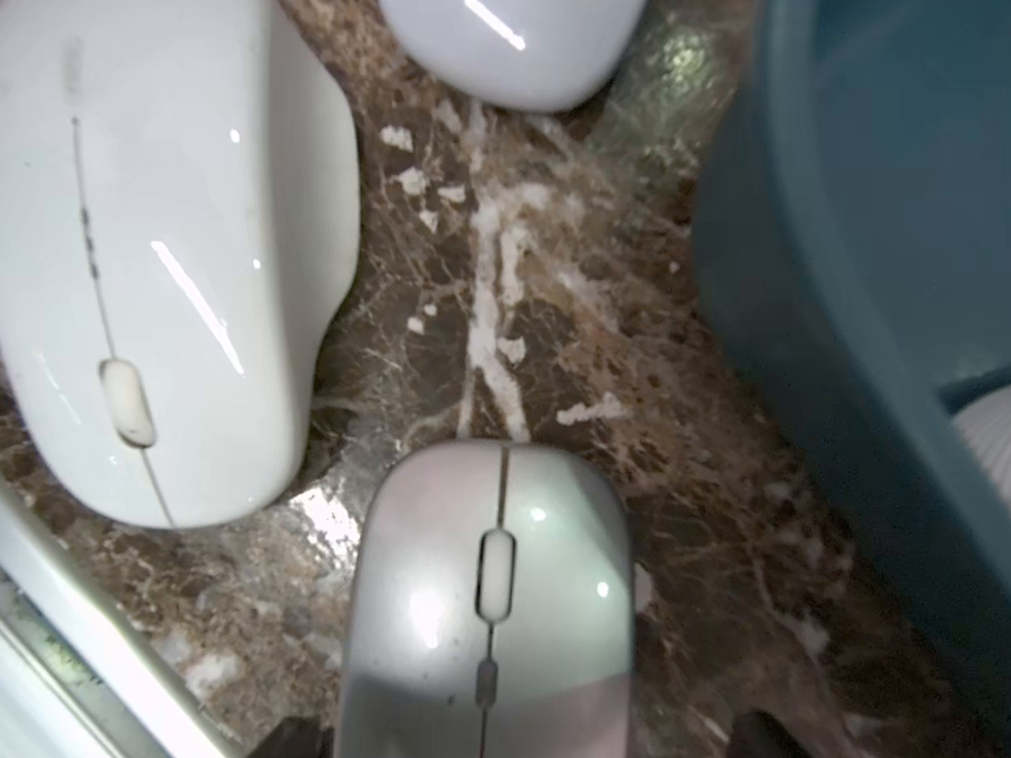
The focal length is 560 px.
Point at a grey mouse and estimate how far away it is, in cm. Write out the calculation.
Position in the image: (484, 715)
Endpoints: (343, 681), (628, 695)
Apparent size = sqrt((628 - 343)^2 + (695 - 681)^2) = 285 px
Real size ≈ 5.4 cm
Depth = focal length * real size / apparent size = 560 * 5.4 / 285 = 10.6 cm
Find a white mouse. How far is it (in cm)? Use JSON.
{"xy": [161, 148], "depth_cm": 9.4}
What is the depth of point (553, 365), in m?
0.13
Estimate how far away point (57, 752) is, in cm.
12.7
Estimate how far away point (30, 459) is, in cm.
12.6
